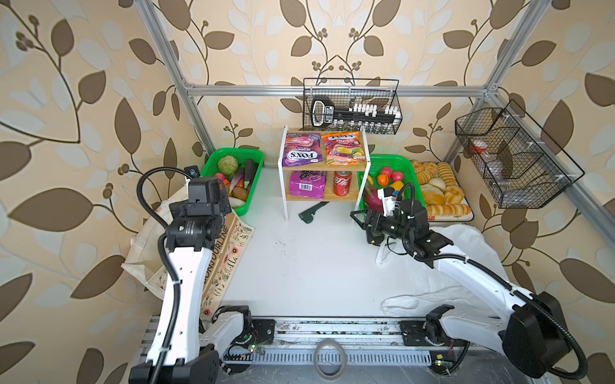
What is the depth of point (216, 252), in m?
0.807
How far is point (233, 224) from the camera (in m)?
0.911
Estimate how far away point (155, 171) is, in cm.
53.1
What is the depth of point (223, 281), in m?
0.852
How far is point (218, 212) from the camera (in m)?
0.519
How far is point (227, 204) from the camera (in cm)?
65.4
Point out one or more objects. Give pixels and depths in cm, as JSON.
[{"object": "orange fruit candy bag", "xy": [341, 150], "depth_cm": 77.0}, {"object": "purple grape candy bag", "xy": [308, 184], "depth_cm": 85.5}, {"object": "purple Fox's candy bag", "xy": [297, 151], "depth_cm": 77.8}, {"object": "green cabbage", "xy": [228, 165], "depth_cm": 112.2}]
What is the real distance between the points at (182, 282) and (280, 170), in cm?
44.1
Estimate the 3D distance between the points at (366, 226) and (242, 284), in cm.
92.8
